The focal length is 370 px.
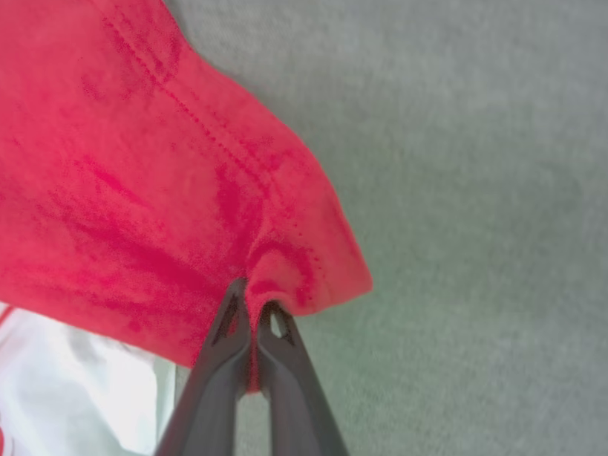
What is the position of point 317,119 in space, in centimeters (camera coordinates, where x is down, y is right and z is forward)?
(-3.8, 0.4, 13.4)

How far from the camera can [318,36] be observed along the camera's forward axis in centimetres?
13.3

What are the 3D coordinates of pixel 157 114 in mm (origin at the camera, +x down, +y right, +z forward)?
(-41, -53, 130)

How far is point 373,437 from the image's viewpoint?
0.474 feet

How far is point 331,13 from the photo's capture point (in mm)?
133

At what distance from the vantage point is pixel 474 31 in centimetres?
13.4

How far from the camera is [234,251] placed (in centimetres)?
13.1

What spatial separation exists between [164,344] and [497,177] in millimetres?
134

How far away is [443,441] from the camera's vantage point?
14.4 centimetres

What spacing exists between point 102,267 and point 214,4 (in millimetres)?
106

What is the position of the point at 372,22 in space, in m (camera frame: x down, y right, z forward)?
(-0.070, 0.022, 0.133)

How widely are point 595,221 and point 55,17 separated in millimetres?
204

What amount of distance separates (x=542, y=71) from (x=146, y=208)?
0.469ft

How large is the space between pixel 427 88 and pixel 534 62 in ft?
0.114

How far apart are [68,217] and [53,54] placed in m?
0.061

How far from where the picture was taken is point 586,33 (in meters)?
0.134

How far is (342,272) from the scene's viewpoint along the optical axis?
135mm

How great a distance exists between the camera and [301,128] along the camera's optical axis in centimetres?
13.5
